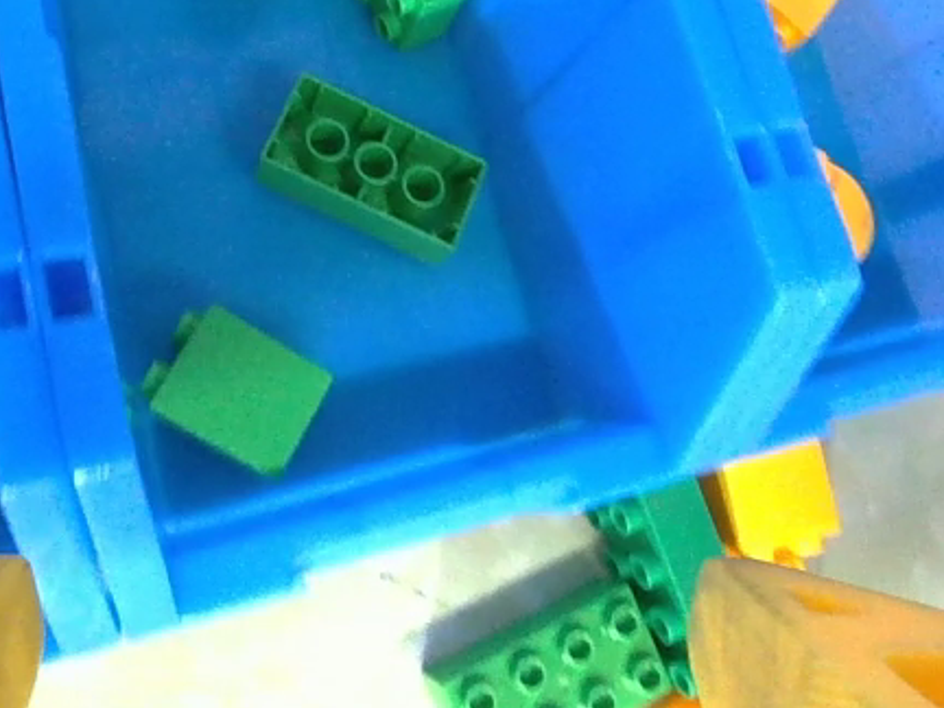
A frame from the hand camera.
Which way is the containers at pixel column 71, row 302, left or right of the gripper jaws?
Left
how far forward must the claw go to be level with the containers
In millimetres, please. A rough figure will do.
55 mm
